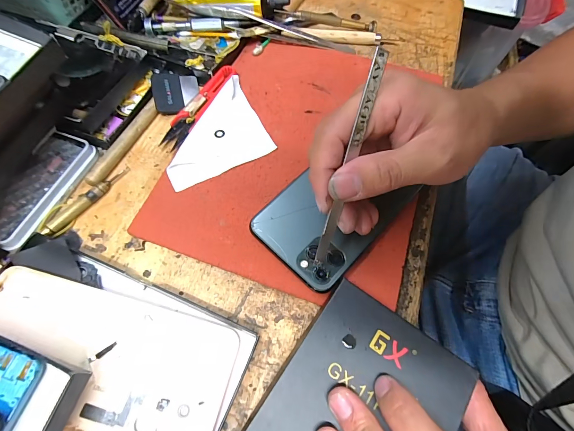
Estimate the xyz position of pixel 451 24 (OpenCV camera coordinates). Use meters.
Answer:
(0.185, -0.214, 0.340)

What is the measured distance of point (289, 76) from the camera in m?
0.30

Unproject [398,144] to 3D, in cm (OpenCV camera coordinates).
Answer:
(6.6, -4.2, 17.8)

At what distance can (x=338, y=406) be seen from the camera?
6.31 inches

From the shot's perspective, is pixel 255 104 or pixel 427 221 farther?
pixel 255 104

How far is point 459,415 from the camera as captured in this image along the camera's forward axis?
0.16 m

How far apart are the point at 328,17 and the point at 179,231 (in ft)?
0.86

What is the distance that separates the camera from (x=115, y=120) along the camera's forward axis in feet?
0.89

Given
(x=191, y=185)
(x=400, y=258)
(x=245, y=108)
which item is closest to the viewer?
(x=400, y=258)

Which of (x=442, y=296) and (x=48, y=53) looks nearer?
(x=48, y=53)

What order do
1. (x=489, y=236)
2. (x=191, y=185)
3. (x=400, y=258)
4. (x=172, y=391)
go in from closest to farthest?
(x=172, y=391)
(x=400, y=258)
(x=191, y=185)
(x=489, y=236)

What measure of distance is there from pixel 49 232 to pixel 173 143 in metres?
0.12

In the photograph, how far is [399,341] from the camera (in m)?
0.18

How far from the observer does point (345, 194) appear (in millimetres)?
168

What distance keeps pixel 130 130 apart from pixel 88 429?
0.21 m

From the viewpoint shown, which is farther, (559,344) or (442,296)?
(442,296)

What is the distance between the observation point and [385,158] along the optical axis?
16.6 cm

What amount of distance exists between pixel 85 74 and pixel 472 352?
531 mm

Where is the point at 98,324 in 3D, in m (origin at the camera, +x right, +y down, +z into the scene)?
(-0.119, 0.069, 0.192)

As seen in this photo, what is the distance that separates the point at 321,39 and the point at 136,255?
0.905ft

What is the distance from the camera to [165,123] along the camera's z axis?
0.28 metres

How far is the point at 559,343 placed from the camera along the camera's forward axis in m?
0.25

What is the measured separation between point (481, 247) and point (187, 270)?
0.36 metres
